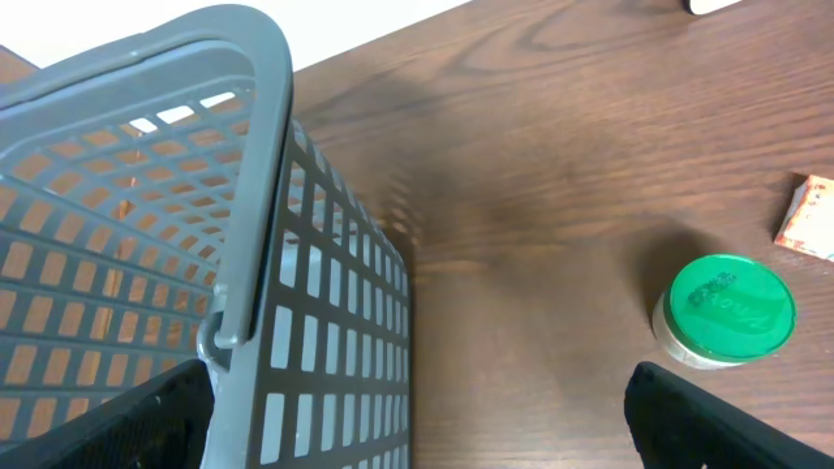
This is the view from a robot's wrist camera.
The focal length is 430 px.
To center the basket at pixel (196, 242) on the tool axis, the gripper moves 23 cm left and 12 cm down.
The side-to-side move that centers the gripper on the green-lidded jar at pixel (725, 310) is 19 cm right.
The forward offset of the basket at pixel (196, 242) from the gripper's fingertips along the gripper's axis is 31 cm.
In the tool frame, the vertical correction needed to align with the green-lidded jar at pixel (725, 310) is 8 cm down.
